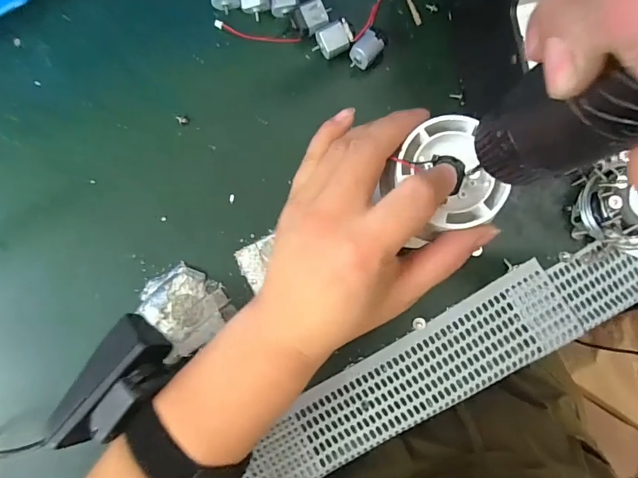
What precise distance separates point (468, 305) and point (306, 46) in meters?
0.203

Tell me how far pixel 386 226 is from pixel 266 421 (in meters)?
0.119

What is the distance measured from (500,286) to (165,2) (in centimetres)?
29.6

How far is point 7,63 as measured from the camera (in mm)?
288

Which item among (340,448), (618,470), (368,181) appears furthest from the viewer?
(618,470)

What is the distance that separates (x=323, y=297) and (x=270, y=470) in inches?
5.76

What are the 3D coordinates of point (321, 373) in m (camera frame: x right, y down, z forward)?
(0.001, 0.087, 0.285)

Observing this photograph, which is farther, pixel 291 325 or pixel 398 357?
pixel 398 357

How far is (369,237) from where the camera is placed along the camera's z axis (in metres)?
0.184

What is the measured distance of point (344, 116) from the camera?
22.3cm

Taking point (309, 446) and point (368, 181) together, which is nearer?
point (368, 181)

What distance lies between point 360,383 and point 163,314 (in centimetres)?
13.5

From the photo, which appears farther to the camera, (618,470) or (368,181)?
(618,470)

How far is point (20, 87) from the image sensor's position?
286 mm

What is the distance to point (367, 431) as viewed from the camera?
0.281 metres

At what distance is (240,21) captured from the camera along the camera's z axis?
11.45 inches

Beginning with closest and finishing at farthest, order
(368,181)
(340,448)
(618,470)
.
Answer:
1. (368,181)
2. (340,448)
3. (618,470)

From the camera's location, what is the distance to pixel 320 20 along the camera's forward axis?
11.10 inches

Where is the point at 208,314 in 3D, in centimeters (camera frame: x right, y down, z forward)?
(-7.3, 5.0, 28.7)

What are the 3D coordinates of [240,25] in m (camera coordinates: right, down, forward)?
(-0.054, -0.146, 0.292)

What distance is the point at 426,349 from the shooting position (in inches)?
11.26

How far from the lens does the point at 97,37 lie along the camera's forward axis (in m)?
0.291

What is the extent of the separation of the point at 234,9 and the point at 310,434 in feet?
0.930
